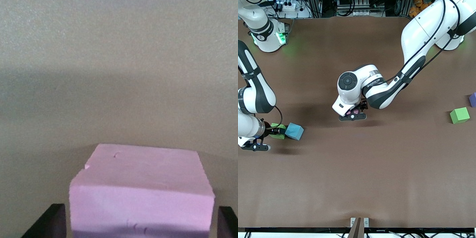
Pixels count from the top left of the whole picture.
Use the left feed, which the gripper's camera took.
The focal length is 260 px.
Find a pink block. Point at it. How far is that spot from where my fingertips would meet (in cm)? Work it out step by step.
Where the fingertips would meet: pixel (142, 219), depth: about 16.4 cm
Pink block: pixel (143, 225), depth: about 11.3 cm
Ahead = object depth - fingertip depth = 11.3 - 16.4 = -5.1 cm
Right of the fingertips: about 0.4 cm
Down from the fingertips: about -1.6 cm
Total distance = sqrt(ahead^2 + right^2 + down^2) = sqrt((-5.1)^2 + 0.4^2 + (-1.6)^2) = 5.4 cm
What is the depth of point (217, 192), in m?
0.171
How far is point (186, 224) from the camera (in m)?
0.113
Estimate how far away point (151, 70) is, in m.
0.154
